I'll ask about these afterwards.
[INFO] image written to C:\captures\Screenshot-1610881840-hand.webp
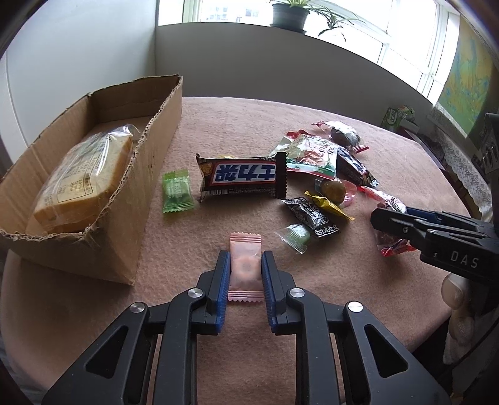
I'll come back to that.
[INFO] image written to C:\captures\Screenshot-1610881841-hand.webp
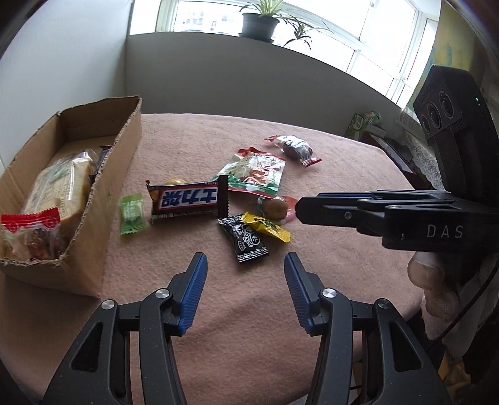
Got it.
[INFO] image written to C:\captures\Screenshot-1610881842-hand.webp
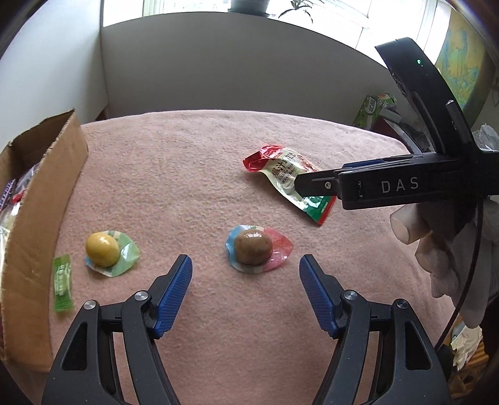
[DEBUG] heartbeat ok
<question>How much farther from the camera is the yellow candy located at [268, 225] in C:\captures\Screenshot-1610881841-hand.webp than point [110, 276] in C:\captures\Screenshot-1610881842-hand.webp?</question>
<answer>6.1cm.</answer>
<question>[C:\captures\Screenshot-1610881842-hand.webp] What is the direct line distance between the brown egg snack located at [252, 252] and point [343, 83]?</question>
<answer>84.4cm.</answer>
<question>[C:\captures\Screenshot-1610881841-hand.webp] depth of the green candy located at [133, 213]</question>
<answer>15.3cm.</answer>
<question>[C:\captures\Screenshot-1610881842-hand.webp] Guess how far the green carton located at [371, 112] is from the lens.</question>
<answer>66.9cm.</answer>
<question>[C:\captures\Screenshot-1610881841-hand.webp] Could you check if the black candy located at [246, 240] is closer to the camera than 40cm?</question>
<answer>Yep.</answer>
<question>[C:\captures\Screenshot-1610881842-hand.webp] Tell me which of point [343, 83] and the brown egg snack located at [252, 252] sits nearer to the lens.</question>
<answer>The brown egg snack located at [252, 252].</answer>
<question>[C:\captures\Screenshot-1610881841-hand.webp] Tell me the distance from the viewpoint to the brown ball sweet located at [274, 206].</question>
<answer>18.9cm.</answer>
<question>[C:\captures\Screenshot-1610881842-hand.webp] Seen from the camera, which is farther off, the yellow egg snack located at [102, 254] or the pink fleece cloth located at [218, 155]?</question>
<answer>The pink fleece cloth.</answer>
